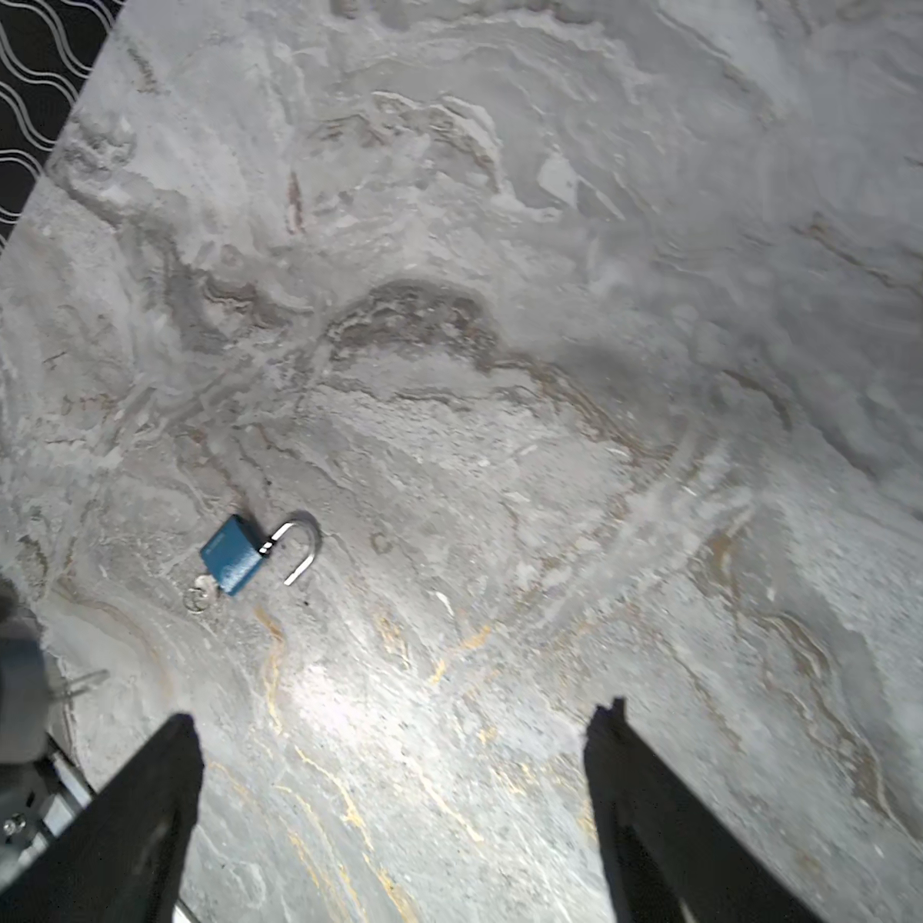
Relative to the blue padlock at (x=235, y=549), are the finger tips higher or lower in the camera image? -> Lower
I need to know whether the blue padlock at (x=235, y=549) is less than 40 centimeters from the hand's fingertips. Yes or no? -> Yes
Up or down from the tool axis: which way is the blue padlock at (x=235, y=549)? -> Down
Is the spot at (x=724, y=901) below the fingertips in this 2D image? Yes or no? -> Yes
